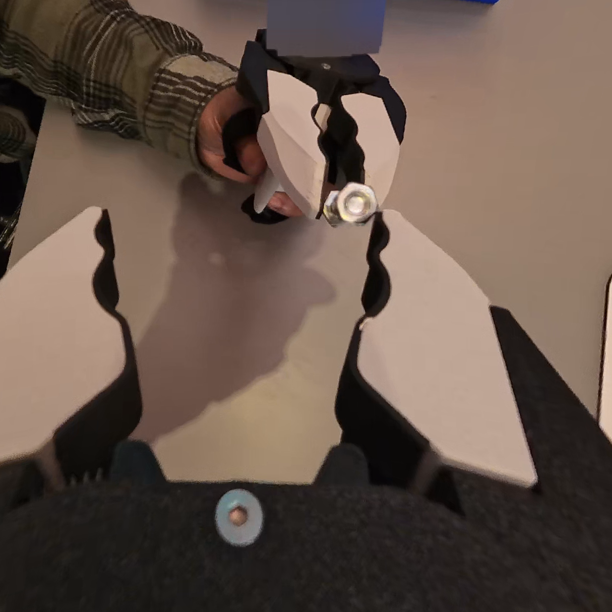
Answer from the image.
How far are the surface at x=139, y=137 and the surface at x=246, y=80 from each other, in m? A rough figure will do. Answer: The distance is about 0.19 m.
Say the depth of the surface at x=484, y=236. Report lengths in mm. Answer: Roughly 377 mm.
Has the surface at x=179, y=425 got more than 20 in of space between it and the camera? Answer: Nope.
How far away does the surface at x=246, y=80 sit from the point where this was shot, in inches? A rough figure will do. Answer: Around 7 in.
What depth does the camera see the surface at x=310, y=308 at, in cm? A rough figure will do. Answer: Somewhere near 36 cm.
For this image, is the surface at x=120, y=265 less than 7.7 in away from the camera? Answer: Nope.
